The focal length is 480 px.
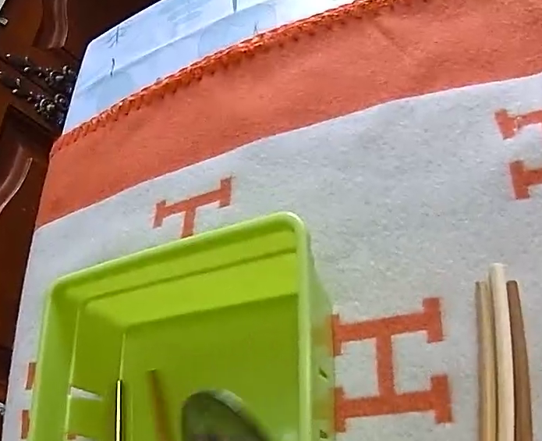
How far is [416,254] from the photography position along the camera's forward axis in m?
0.18

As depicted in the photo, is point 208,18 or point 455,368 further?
point 208,18

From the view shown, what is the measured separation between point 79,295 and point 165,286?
0.04m

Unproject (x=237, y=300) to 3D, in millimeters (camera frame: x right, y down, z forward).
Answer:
(-14, 33, 195)

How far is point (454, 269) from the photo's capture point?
6.62 inches

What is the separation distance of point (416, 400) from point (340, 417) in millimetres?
28

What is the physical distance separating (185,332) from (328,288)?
0.07 metres

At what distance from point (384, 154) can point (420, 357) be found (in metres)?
0.09

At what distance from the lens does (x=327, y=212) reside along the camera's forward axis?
0.665 ft

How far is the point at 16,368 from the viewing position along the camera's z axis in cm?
24.4

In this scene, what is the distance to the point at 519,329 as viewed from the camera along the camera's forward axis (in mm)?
145

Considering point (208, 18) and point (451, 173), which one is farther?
point (208, 18)

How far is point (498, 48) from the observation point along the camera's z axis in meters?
0.21

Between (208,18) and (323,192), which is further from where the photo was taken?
(208,18)

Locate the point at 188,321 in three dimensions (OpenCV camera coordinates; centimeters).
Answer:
(-3.6, 4.4, 20.3)

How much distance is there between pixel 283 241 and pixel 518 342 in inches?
3.47

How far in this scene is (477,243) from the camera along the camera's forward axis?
0.17 metres

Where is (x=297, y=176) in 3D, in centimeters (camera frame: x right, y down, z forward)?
(1.2, -2.0, 21.8)

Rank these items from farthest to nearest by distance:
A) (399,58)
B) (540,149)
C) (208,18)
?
1. (208,18)
2. (399,58)
3. (540,149)

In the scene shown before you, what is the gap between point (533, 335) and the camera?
14.5cm

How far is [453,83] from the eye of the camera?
0.21m

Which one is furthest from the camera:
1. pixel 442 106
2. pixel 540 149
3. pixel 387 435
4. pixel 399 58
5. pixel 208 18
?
pixel 208 18

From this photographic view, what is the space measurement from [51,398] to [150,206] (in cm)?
11.7
